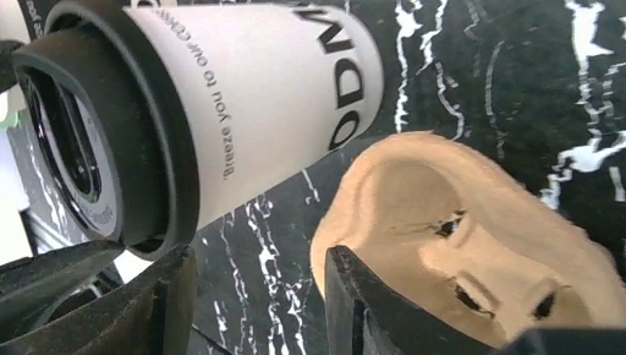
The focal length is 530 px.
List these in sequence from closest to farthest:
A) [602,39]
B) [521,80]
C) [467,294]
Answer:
1. [602,39]
2. [521,80]
3. [467,294]

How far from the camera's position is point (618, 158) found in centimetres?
16.9

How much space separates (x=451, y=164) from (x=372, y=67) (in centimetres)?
7.3

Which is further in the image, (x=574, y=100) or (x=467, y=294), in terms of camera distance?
(x=467, y=294)

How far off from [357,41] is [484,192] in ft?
0.295

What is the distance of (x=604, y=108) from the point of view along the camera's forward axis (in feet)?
0.550

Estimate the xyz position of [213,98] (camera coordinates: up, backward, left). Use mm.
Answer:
(24, -159, 30)

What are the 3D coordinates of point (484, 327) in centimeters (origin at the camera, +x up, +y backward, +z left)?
(-5.9, -21.2, -6.8)

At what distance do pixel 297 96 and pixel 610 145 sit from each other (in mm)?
101

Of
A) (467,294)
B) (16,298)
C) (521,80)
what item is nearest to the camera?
(16,298)

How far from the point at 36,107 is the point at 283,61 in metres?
0.086

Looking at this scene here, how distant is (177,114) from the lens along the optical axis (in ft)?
0.490

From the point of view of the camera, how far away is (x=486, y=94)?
0.195 m

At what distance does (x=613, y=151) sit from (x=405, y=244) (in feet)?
0.262

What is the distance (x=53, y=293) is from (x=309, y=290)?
0.179 metres

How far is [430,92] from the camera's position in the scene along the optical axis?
0.210 meters

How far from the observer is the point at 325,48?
0.648 feet

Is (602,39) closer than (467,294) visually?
Yes

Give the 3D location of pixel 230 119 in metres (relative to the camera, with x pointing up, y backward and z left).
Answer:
(0.018, -0.164, 0.026)

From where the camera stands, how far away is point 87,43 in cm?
15.1

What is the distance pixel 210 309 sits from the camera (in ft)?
1.380

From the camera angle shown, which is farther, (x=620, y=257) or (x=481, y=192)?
(x=620, y=257)

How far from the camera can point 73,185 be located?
17.7cm
